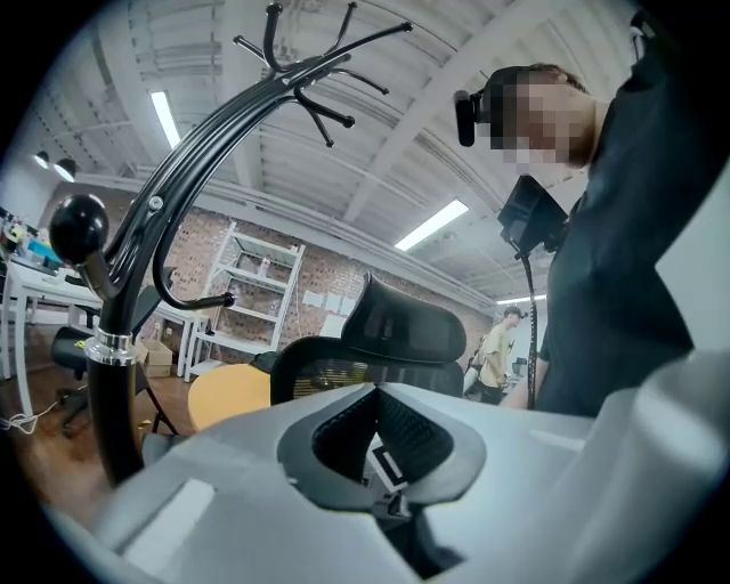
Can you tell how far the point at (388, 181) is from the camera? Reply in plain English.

The point at (388, 181) lies at roughly 6.6 ft from the camera.

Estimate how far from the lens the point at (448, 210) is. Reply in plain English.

The estimated depth of the point at (448, 210) from the camera is 5.1 ft.

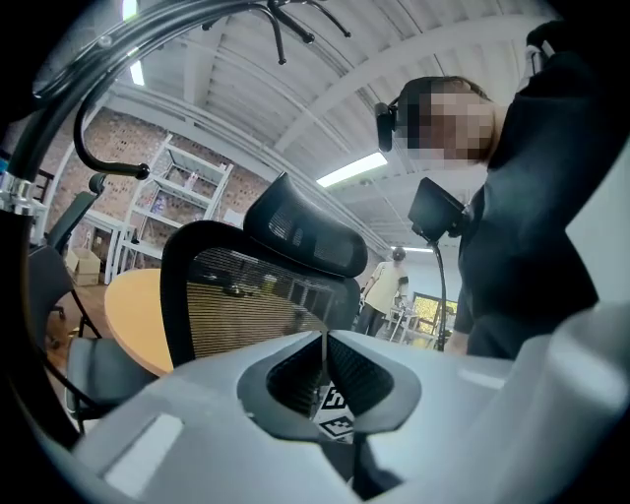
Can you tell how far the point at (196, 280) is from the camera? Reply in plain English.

The point at (196, 280) lies at roughly 0.6 ft from the camera.

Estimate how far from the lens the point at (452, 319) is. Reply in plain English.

The estimated depth of the point at (452, 319) from the camera is 6.9 ft.

